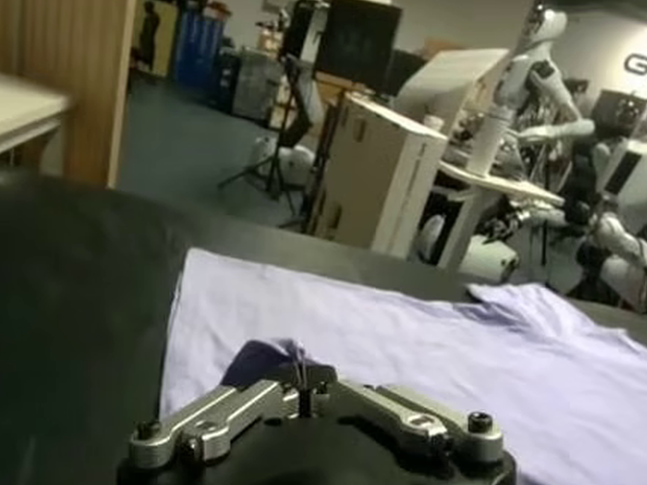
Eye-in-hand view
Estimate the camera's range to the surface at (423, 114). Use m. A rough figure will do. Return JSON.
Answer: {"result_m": 2.67}
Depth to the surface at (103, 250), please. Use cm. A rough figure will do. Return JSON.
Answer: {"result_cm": 43}
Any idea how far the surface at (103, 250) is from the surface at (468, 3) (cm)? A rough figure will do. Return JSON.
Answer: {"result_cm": 754}
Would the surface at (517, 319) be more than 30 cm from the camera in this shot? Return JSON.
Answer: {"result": true}
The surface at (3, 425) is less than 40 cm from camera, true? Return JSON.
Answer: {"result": true}
